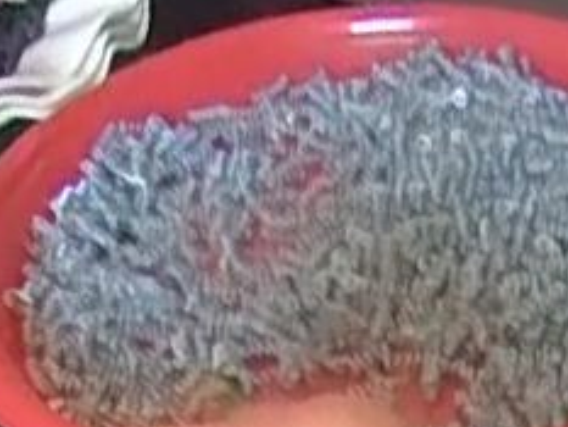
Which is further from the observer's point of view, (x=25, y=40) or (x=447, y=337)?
(x=25, y=40)

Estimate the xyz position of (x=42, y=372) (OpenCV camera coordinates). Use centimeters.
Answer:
(-6.7, 4.4, 41.5)

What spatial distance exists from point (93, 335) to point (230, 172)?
9.0cm

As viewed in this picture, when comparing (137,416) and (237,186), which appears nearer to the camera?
(137,416)

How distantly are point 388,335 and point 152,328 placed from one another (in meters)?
0.068

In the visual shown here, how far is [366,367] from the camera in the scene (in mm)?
406

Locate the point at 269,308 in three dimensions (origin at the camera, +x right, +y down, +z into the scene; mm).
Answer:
(-4, 27, 422)

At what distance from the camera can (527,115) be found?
0.473 m

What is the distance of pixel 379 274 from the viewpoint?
426mm

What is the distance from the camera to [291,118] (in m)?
0.511

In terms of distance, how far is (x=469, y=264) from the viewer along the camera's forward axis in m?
0.422

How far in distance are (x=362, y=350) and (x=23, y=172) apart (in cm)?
13.3

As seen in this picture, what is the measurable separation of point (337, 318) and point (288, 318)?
1.4 cm

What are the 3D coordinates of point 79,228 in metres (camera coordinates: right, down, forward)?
(-0.064, 0.005, 0.467)

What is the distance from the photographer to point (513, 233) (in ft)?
1.410

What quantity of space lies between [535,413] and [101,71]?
21.5 centimetres

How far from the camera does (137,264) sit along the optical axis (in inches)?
17.60

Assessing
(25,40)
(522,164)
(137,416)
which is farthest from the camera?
(25,40)

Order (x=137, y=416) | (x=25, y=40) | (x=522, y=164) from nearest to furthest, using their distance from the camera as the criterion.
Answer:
(x=137, y=416) → (x=522, y=164) → (x=25, y=40)

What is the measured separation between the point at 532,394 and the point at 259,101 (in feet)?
0.590

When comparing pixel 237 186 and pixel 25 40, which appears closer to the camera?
pixel 237 186

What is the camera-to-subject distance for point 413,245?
43.2 centimetres

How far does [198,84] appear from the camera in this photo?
51.7 centimetres
